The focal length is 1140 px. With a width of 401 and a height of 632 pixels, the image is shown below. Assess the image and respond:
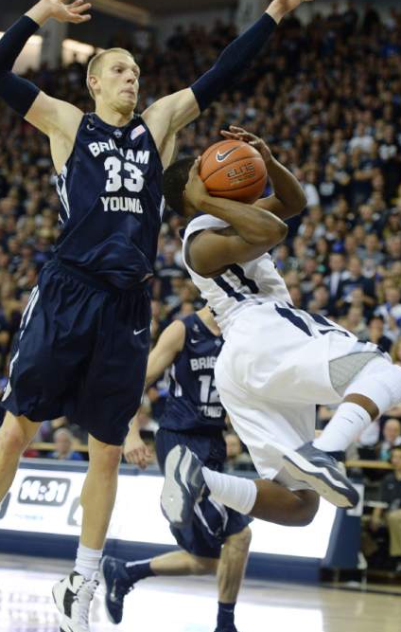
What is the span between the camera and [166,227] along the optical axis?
62.2 feet

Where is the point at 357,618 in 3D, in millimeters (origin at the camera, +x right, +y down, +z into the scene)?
(1130, 2179, 8267)

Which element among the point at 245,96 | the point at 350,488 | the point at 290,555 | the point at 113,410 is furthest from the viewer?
the point at 245,96

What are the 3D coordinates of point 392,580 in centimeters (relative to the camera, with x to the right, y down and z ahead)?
(210, 289, 1252)

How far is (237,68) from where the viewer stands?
559 centimetres

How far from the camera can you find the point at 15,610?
7.43 meters

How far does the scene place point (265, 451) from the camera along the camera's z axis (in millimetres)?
5270

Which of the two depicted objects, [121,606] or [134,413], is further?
[121,606]

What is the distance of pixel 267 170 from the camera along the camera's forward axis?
5.55 meters

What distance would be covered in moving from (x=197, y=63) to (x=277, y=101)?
4.13 m

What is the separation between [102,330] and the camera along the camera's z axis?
5.12 meters

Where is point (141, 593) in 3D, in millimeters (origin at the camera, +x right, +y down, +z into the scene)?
(-488, 2290, 9438)

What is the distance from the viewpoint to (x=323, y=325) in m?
5.15

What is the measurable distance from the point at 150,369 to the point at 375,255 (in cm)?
861

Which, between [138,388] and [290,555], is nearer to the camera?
[138,388]

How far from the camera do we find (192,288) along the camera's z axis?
16.0m

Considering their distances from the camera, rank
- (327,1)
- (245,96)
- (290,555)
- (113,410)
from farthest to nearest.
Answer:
(327,1), (245,96), (290,555), (113,410)

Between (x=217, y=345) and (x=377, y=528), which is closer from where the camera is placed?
(x=217, y=345)

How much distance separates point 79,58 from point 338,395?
27176mm

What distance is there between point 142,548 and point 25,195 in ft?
40.0

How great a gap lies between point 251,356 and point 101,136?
126 centimetres

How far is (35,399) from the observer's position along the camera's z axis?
16.8 feet

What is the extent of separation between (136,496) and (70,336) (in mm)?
7216
